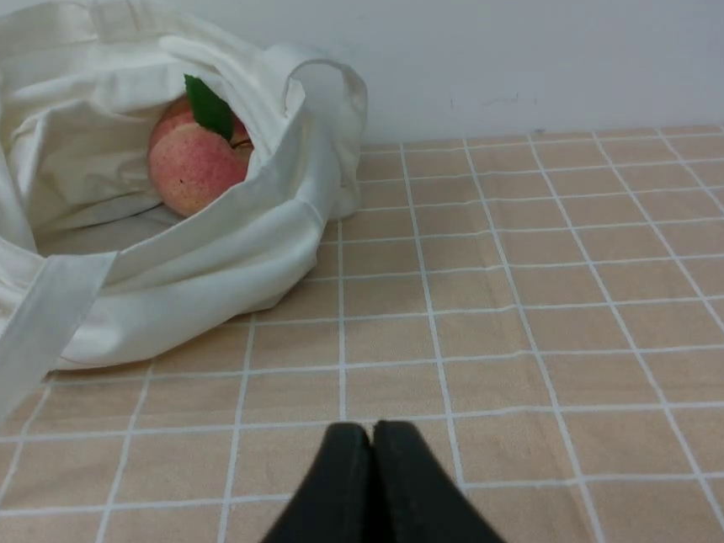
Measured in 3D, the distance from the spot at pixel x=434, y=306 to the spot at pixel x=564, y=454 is 12.3 cm.
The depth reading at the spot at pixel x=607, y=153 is 58.0 cm.
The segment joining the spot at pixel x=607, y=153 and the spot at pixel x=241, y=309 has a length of 32.8 cm.
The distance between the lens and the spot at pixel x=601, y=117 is 60.9 cm.
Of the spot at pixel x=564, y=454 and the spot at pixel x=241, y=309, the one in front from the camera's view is the spot at pixel x=564, y=454.
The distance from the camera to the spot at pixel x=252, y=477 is 33.3 cm.
